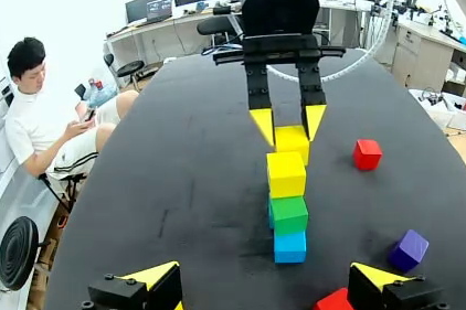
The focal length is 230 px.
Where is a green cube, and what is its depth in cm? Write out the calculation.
Position in the image: (288, 212)
Edge pixels: (272, 217), (307, 214)
Size in pixels = √((307 - 272)² + (217 - 214)²) = 35 px
Physical size ≈ 3.1 cm
Distance = focal length × physical size / size in pixels = 230 × 3.1 / 35 = 20.4 cm
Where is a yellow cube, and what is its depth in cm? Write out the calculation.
Position in the image: (286, 171)
Edge pixels: (286, 152), (286, 196)
Size in pixels = 196 - 152 = 44 px
Physical size ≈ 3.9 cm
Distance = focal length × physical size / size in pixels = 230 × 3.9 / 44 = 20.4 cm
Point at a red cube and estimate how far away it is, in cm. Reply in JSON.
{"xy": [367, 153], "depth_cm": 28.8}
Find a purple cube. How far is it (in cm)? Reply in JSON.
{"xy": [405, 256], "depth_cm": 19.7}
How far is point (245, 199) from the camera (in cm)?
28.8
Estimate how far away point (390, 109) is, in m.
0.412
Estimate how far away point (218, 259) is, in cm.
23.6
